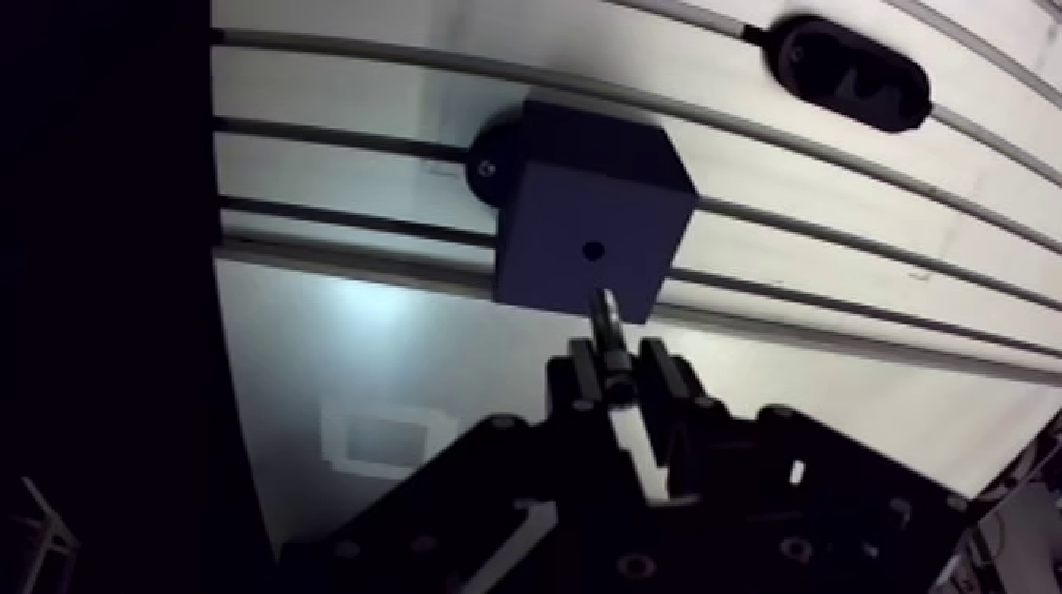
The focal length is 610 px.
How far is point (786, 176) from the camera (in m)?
0.31
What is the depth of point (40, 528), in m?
2.52
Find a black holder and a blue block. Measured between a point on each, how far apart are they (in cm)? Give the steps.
Black holder: pixel (846, 75), depth ≈ 23.5 cm
Blue block: pixel (593, 206), depth ≈ 24.7 cm
Gap in the image plane ≈ 13.8 cm
Depth gap = 24.7 - 23.5 = 1.2 cm
Total distance = sqrt(gap in the image plane^2 + depth gap^2) = sqrt(13.8^2 + 1.2^2) = 13.9 cm
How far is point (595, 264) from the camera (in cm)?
26.5
